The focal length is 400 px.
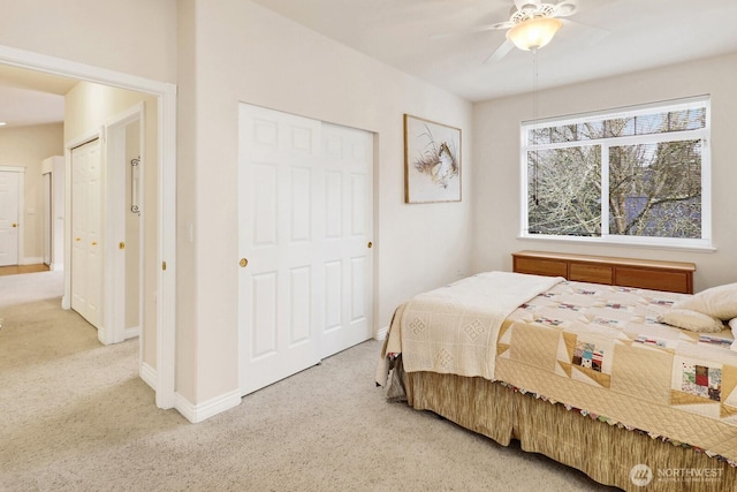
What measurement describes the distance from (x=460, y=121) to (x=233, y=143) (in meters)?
3.09

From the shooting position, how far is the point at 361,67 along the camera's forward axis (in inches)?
134

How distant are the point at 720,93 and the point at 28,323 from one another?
7.03 m

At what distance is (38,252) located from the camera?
26.8ft

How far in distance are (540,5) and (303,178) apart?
1.87 m

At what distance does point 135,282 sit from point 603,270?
4490 mm

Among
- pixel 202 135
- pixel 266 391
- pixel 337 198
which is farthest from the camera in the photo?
pixel 337 198

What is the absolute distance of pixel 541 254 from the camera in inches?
174

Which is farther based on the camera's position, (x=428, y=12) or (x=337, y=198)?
(x=337, y=198)

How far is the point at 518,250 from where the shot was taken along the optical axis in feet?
15.7

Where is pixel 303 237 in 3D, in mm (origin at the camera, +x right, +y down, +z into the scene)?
(-498, -62, 3053)

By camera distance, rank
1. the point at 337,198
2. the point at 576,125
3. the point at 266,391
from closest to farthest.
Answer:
the point at 266,391 → the point at 337,198 → the point at 576,125

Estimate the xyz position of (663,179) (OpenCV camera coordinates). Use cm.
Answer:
(292, -66, 395)

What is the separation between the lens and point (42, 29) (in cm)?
194

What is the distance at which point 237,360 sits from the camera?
258 centimetres

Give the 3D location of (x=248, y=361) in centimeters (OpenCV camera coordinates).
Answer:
(-81, 77, 268)

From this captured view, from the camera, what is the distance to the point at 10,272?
23.4 ft

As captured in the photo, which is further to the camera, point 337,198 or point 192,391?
point 337,198

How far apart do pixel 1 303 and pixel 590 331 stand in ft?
21.0

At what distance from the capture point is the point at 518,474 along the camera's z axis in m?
1.89

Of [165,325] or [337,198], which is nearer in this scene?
[165,325]

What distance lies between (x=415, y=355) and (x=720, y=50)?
3666 millimetres

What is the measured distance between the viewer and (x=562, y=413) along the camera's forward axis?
187 cm
